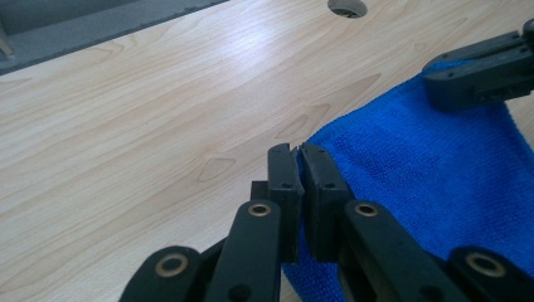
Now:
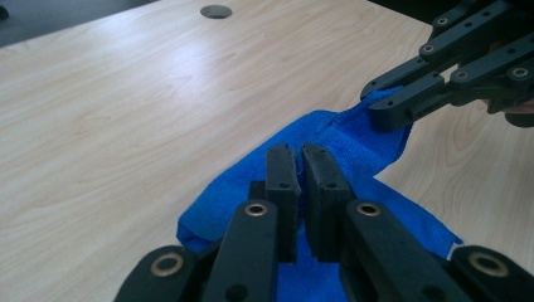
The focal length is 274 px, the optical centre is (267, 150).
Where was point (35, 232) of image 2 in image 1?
out of view
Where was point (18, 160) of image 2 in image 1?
[132, 213]
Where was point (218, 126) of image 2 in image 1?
hidden
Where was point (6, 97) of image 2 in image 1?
[116, 113]
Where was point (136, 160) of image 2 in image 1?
hidden
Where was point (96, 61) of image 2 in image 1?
[211, 68]
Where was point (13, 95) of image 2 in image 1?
[122, 110]
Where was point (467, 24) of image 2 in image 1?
out of view
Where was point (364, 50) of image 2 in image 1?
out of view
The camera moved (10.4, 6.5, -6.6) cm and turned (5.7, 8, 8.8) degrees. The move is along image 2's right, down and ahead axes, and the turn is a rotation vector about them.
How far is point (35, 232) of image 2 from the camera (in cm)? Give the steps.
In image 1: out of view, so can't triangulate
Estimated depth ≈ 19.1 cm
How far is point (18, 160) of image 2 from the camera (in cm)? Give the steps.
In image 1: (132, 213)
Lens distortion: small
With the camera's turn undone = (132, 213) rotated by (-5.7, -8, -8.8) degrees = (90, 275)
Disparity in y = 275 - 160 = 115 px
Pixels from centre = 275 - 150 = 125 px
Depth = (focal length · move down - pixels from centre · move ahead) / disparity = (274 · 6.5 - 125 · (-6.6)) / 115 = (1781 - (-825)) / 115 = 2606 / 115 = 22.7 cm
